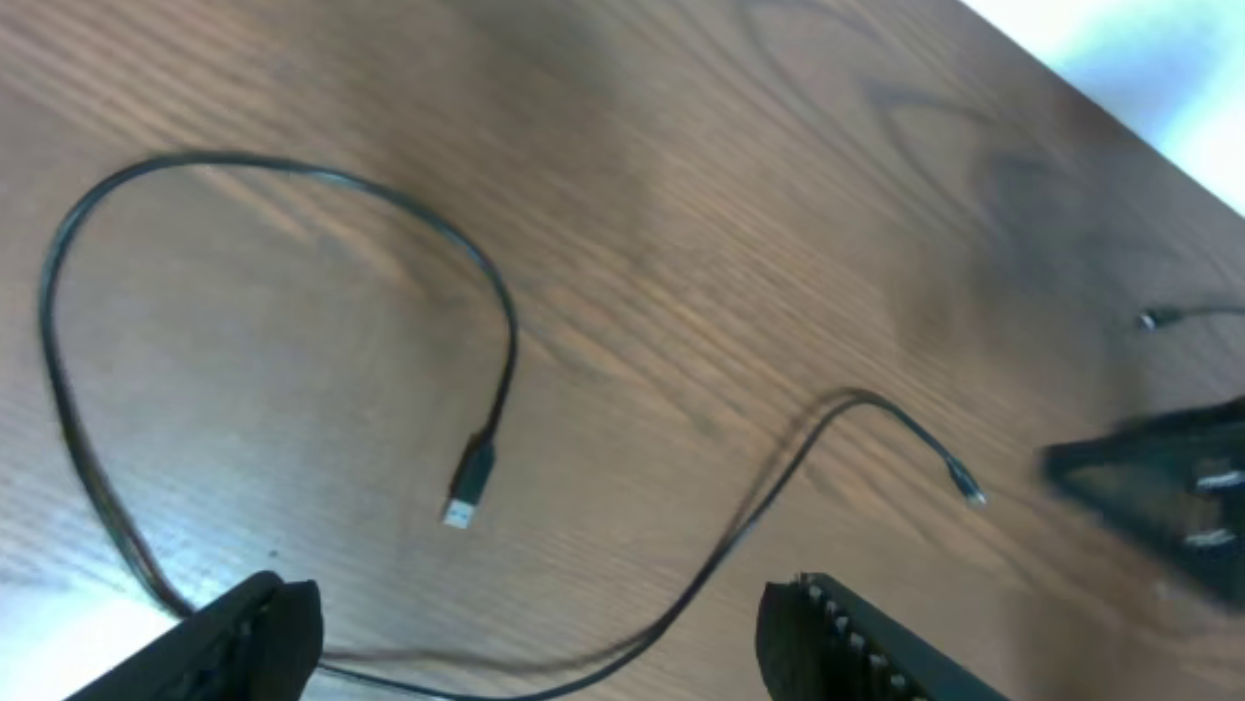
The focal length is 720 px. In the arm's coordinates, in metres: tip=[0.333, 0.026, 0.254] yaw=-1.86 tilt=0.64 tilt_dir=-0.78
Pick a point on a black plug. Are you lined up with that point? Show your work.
Black plug: at (476, 463)
Spot straight below the gripper: (355, 480)
Offset right in the picture ≈ 0.059 m
Offset up in the picture ≈ 0.009 m
Picture right, in the arm's axes = (cos(yaw), sin(yaw)) = (cos(-1.86), sin(-1.86)) = (-0.285, -0.958)
Picture up, in the arm's axes = (-sin(yaw), cos(yaw)) = (0.958, -0.285)
Move = offset right × picture right + offset up × picture up = 0.059 × (-0.285, -0.958) + 0.009 × (0.958, -0.285) = (-0.008, -0.059) m
New position = tip + move = (0.333, 0.026) + (-0.008, -0.059) = (0.325, -0.033) m
Length of the move = √((-0.008)² + (-0.059)²) = 0.060 m
Lined up (within 0.02 m)? 0.060 ≥ 0.02, so no
